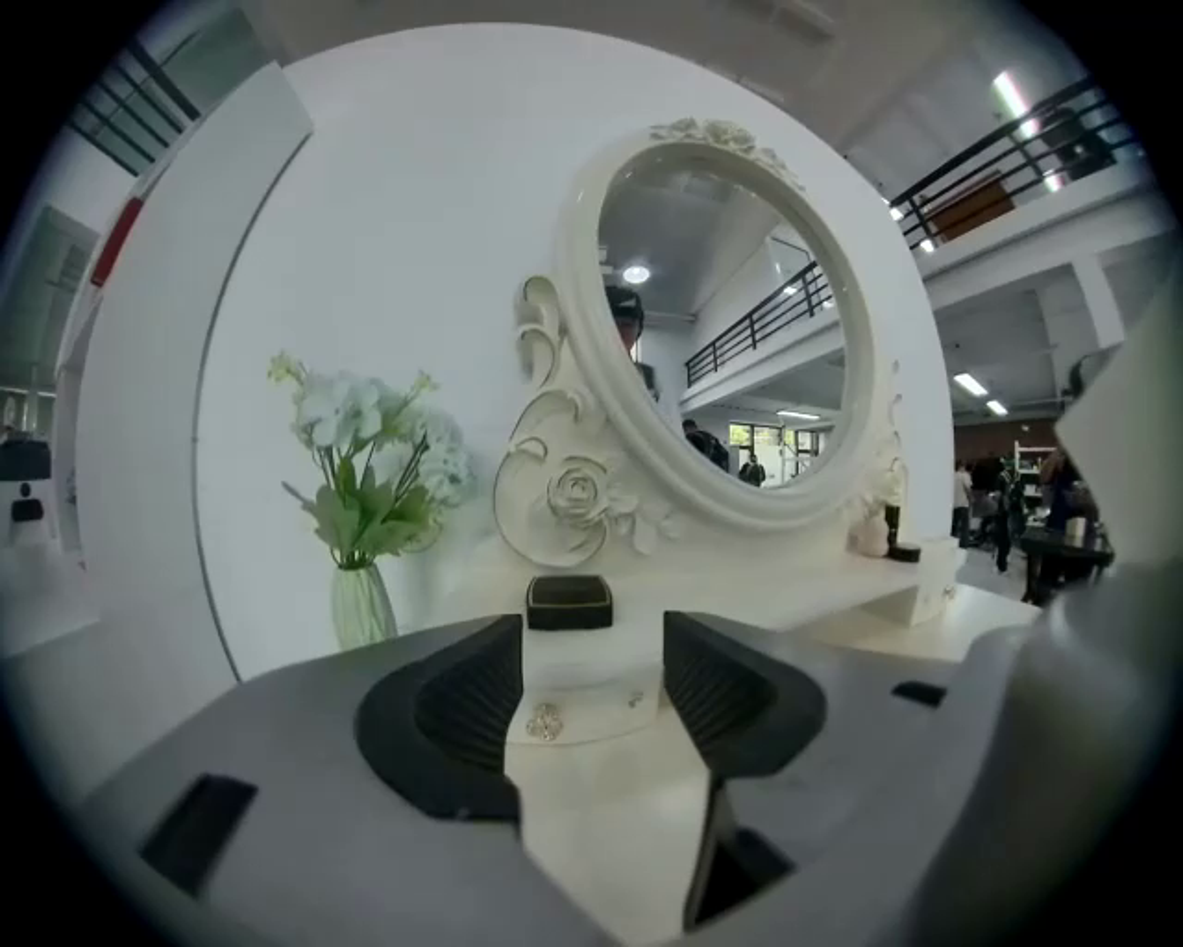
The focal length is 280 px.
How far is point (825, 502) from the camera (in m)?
0.306
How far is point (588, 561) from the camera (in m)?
0.283
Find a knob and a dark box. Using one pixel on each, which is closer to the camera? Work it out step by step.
Knob: at (542, 724), depth ≈ 15.3 cm
Dark box: at (570, 602), depth ≈ 19.7 cm
Depths: 15.3 < 19.7
Closer: knob
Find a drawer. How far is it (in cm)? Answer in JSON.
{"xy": [601, 700], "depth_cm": 16.4}
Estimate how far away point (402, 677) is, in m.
0.050
